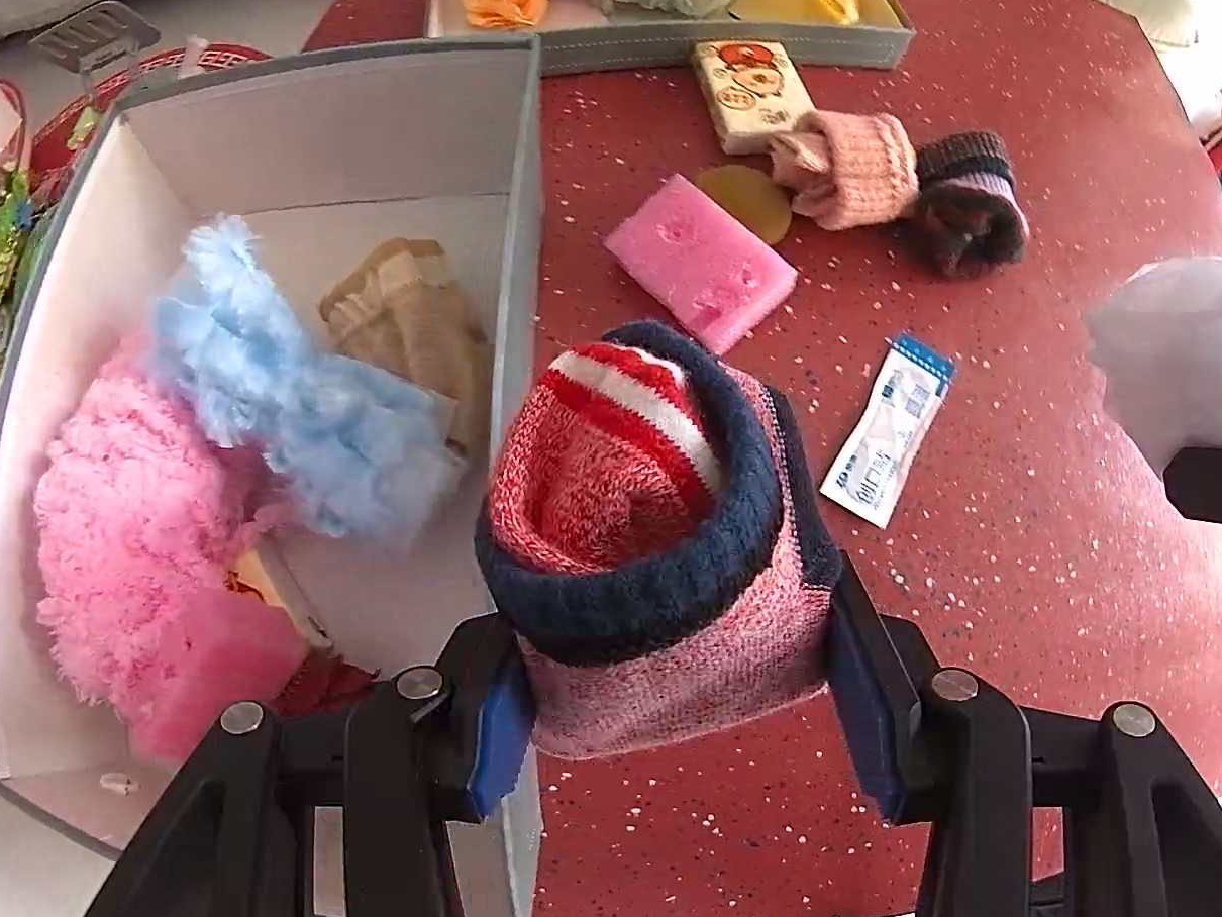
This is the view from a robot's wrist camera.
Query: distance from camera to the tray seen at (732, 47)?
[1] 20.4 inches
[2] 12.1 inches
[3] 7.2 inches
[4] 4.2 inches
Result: 2
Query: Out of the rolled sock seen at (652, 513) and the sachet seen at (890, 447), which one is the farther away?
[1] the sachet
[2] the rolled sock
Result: 1
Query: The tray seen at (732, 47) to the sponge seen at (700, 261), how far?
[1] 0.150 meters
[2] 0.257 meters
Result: 1
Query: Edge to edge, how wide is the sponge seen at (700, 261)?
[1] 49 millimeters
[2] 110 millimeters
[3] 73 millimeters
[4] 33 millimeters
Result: 1
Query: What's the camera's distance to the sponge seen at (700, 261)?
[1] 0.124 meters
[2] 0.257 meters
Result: 2
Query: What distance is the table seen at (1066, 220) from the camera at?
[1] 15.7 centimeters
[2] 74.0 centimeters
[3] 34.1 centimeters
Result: 3
